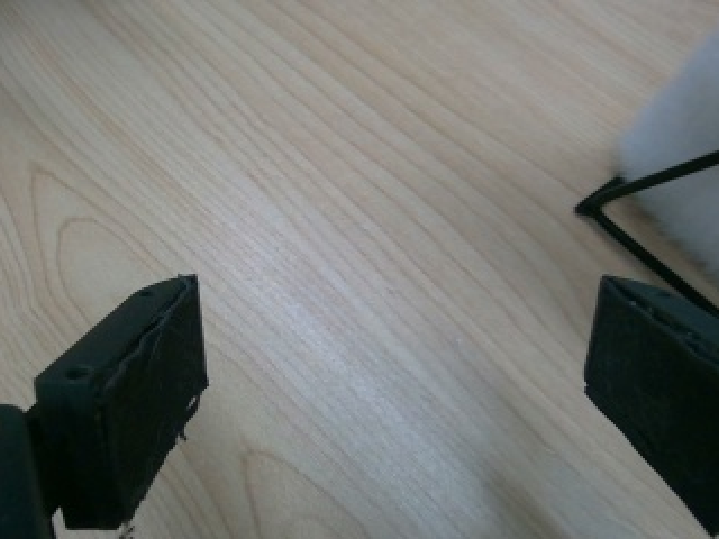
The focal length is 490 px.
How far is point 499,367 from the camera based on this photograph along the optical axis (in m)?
0.14

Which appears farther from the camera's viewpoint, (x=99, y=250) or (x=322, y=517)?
(x=99, y=250)

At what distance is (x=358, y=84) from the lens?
192 mm

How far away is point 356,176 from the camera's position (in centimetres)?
16.9

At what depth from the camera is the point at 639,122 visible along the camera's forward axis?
0.15 meters

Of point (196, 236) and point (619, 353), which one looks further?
point (196, 236)

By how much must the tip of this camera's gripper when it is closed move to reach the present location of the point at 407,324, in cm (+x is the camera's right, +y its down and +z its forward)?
(0.6, 0.9, 2.9)

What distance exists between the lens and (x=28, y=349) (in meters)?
0.14

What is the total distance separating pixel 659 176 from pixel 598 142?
0.156 ft

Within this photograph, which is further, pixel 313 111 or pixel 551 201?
pixel 313 111

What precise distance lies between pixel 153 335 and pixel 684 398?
0.08 metres

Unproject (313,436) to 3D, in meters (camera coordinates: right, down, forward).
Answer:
(-0.012, 0.043, 0.125)

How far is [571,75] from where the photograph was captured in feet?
0.64

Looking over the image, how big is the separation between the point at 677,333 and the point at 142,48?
217mm

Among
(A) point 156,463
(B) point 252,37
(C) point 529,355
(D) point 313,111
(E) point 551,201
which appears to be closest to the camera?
(A) point 156,463

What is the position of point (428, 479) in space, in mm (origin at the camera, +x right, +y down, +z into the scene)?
(17, 52, 121)

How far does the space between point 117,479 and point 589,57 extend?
0.22 metres

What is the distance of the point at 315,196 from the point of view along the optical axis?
164mm

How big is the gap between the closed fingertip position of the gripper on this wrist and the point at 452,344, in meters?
0.04

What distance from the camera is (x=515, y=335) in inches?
5.49

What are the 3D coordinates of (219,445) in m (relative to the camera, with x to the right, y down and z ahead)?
(-0.036, 0.045, 0.124)

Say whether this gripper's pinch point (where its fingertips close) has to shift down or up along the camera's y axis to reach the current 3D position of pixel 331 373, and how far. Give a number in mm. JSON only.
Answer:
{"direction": "down", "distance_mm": 22}

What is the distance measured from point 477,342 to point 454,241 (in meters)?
0.03

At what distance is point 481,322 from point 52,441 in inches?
4.31

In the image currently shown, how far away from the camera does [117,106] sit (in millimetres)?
186

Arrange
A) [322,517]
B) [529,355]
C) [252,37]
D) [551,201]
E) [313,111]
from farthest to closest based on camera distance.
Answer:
[252,37] → [313,111] → [551,201] → [529,355] → [322,517]

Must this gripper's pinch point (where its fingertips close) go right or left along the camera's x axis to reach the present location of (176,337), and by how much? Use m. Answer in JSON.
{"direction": "left", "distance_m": 0.039}
